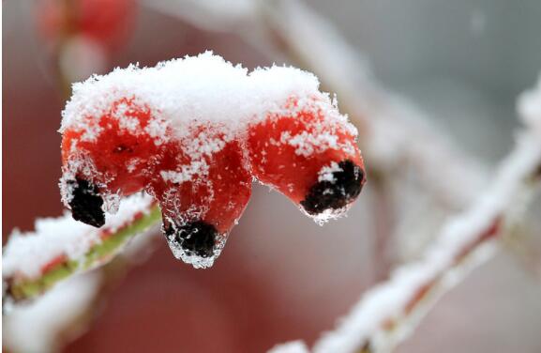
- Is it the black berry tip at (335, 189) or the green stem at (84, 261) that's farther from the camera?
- the green stem
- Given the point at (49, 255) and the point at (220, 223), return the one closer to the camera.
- the point at (220, 223)
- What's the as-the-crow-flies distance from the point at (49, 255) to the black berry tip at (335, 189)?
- 4.0 cm
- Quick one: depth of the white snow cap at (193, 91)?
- 9.0 cm
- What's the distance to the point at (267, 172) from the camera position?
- 8.9 cm
